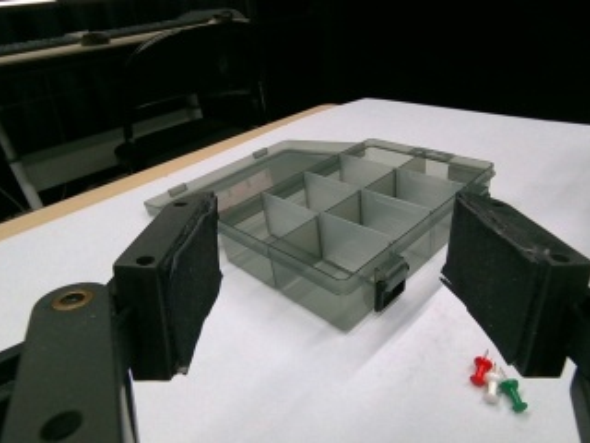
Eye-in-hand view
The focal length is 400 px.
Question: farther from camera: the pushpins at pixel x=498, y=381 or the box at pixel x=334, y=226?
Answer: The box.

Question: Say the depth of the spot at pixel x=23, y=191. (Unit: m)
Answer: About 1.64 m.

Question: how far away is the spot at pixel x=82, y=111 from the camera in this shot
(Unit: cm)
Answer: About 160 cm.

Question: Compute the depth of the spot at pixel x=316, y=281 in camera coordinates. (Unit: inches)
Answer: About 9 in.

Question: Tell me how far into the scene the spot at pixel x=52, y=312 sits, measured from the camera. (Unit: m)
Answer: About 0.07 m.

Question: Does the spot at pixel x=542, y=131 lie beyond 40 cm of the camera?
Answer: Yes.

